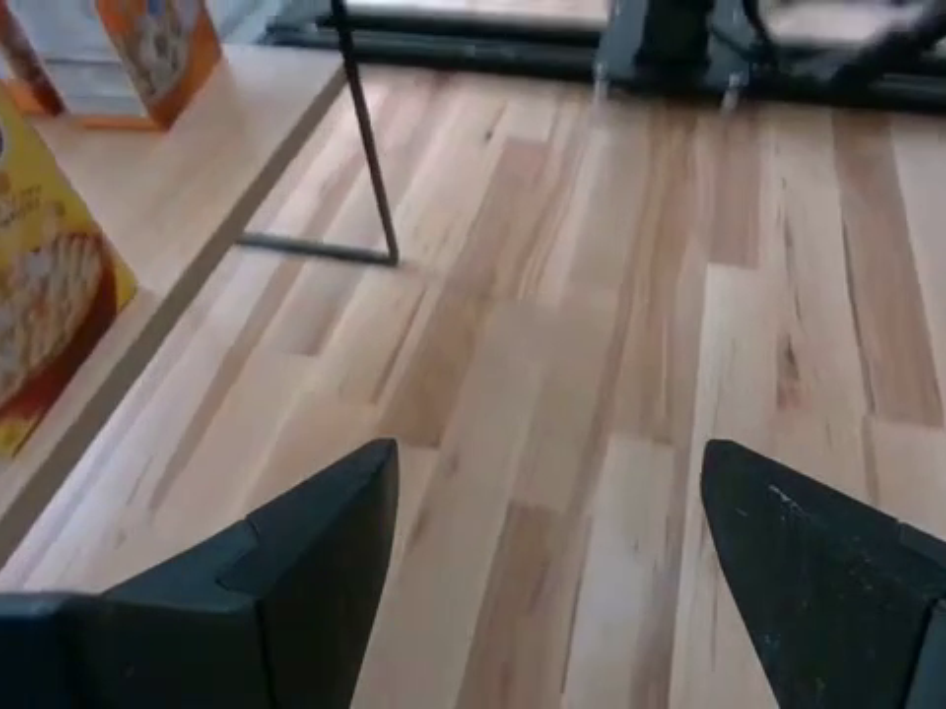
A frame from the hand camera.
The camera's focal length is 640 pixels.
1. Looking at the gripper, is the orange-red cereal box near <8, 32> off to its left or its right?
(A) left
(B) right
A
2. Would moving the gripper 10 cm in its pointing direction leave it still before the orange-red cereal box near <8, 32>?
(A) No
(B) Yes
B
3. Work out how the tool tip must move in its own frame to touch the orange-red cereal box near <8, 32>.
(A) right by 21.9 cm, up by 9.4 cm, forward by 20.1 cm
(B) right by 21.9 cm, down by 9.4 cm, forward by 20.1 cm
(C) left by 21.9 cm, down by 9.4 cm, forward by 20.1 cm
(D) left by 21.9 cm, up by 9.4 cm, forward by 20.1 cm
D
